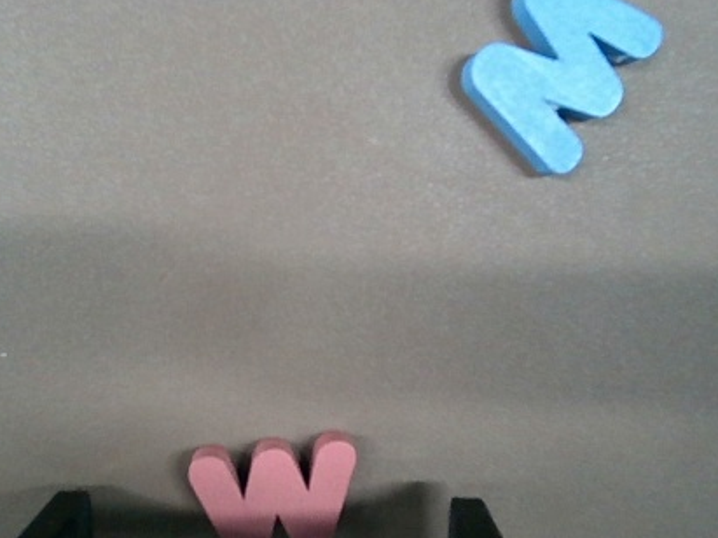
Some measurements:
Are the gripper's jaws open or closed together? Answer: The jaws are open, with a gap between them.
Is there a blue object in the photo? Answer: Yes, there is a blue object near the top right.
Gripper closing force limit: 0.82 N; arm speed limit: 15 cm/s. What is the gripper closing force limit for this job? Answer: The gripper closing force limit is 0.82 N.
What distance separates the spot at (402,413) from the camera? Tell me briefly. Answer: It's roughly 15.5 centimetres from the lens.
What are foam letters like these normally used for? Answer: Learning letters and spelling
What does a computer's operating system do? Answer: It manages the computer's hardware and lets other programs run.
